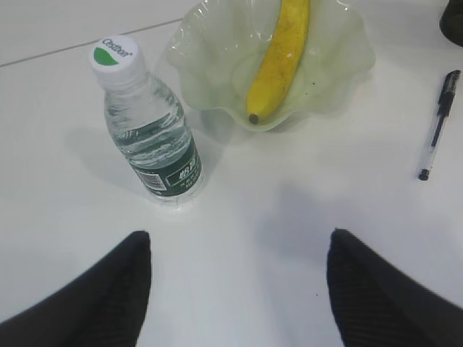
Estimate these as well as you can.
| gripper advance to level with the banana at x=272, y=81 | 0.280 metres. |
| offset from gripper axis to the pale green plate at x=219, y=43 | 0.020 metres left; 0.051 metres up. |
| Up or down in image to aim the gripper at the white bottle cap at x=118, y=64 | Up. |
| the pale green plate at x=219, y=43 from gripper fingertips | 0.364 metres. |
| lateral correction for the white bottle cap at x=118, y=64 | Left. |
